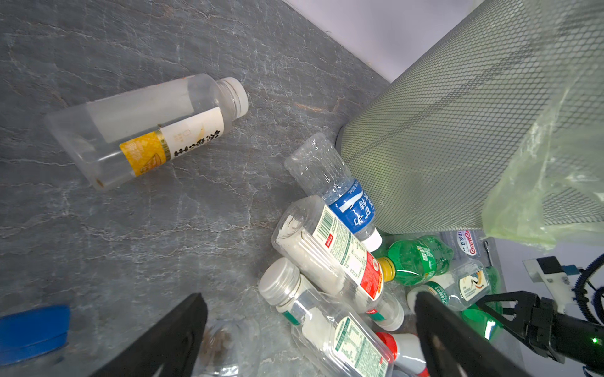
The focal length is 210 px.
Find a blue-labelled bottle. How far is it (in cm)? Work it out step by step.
Pixel: (315, 165)
Opposite edges: (301, 146), (379, 245)
Size in the image = √((379 − 301)² + (245 − 146)²) = 126 px
Physical size ≈ 16.2 cm
Depth = focal length × physical size ÷ size in the image = 210 × 16.2 ÷ 126 = 27.0 cm
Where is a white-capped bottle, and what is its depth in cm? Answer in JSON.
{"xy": [313, 238], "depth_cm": 20.0}
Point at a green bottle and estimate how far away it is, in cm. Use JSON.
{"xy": [418, 258], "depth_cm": 30.6}
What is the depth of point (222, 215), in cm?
22.8
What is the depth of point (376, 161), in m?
0.277
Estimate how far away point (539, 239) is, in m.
0.191
